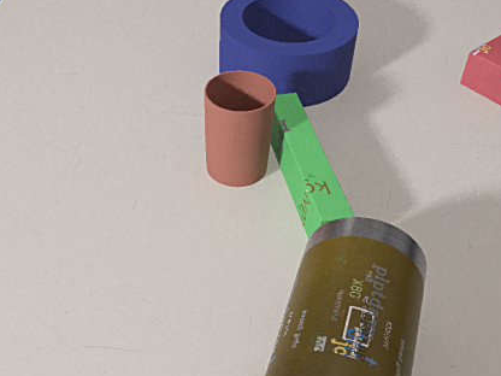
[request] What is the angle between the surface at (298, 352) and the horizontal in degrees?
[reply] 37
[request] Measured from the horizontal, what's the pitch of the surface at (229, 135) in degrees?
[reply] 89
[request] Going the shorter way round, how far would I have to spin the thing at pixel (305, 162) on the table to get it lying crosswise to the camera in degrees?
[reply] 77
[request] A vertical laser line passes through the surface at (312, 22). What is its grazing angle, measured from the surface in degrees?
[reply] 0
